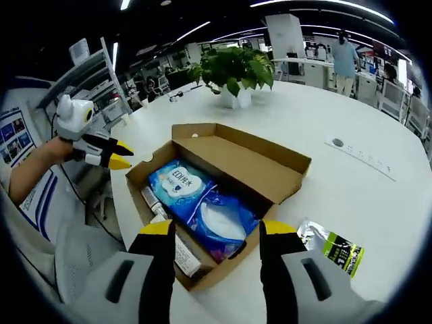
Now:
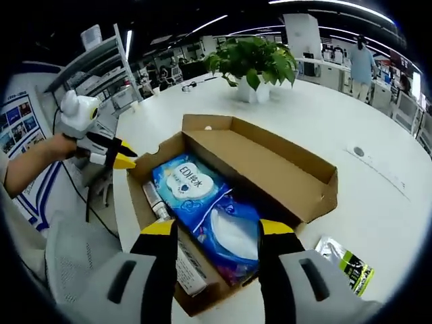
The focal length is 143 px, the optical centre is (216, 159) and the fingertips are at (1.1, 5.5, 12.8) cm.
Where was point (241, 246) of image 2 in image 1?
[227, 231]
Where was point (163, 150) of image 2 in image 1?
[157, 158]
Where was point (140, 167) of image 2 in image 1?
[138, 174]
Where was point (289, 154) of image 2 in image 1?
[268, 152]
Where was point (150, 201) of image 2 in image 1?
[148, 203]
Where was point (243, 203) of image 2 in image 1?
[227, 195]
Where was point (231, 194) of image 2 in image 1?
[217, 189]
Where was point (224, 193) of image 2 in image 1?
[211, 189]
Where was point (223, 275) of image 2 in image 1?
[216, 258]
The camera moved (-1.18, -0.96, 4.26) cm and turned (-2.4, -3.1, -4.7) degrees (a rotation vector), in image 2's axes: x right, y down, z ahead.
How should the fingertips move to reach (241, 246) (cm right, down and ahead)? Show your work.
Match in image 1: (227, 231)
Lens distortion: too large to triangulate
Depth ≈ 14.7 cm
Right of the camera ≈ 3.0 cm
Down from the camera ≈ 10.6 cm
From the fingertips = (right, down, depth) - fingertips = (3.0, 10.6, 14.7) - (1.1, 5.5, 12.8) = (1.9, 5.1, 1.9) cm
Between the fingers? no
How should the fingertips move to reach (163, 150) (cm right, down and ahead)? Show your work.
Match in image 1: (157, 158)
Lens distortion: small
Without the rotation = (157, 158) rotated by (2.4, 3.1, 4.7) degrees = (166, 148)
Shift in x = 166 - 163 = 3 px, too small to triangulate
Depth ≈ 29.7 cm
Right of the camera ≈ -11.6 cm
Down from the camera ≈ -1.9 cm
From the fingertips = (right, down, depth) - fingertips = (-11.6, -1.9, 29.7) - (1.1, 5.5, 12.8) = (-12.7, -7.4, 16.9) cm
Between the fingers? no
